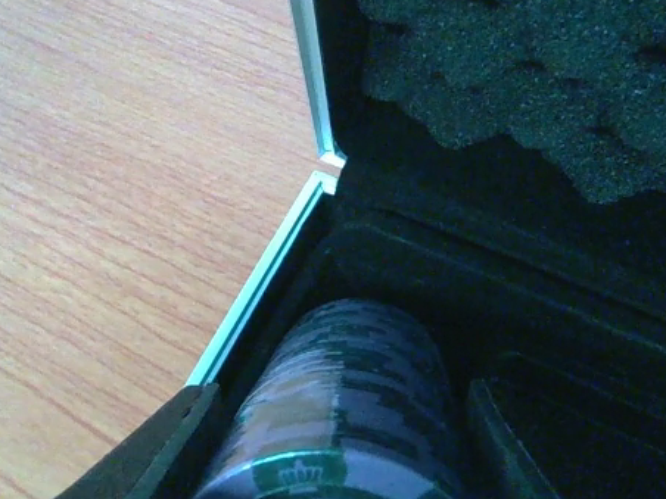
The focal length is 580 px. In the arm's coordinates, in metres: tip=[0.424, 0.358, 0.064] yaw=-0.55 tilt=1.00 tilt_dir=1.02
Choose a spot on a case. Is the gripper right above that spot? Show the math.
Case: pixel (626, 359)
Going straight down, the gripper lands at: (341, 419)
Gap right in the picture ≈ 0.059 m
Gap up in the picture ≈ 0.016 m
Picture right, in the arm's axes = (cos(yaw), sin(yaw)) = (cos(-0.55), sin(-0.55)) = (0.853, -0.523)
Picture up, in the arm's axes = (-sin(yaw), cos(yaw)) = (0.523, 0.853)
Move = gap right × picture right + gap up × picture up = 0.059 × (0.853, -0.523) + 0.016 × (0.523, 0.853) = (0.059, -0.017) m
New position = tip + move = (0.424, 0.358) + (0.059, -0.017) = (0.483, 0.341) m
Length of the move = √(0.059² + (-0.017)²) = 0.061 m
Lined up (within 0.02 m)? 0.061 ≥ 0.02, so no
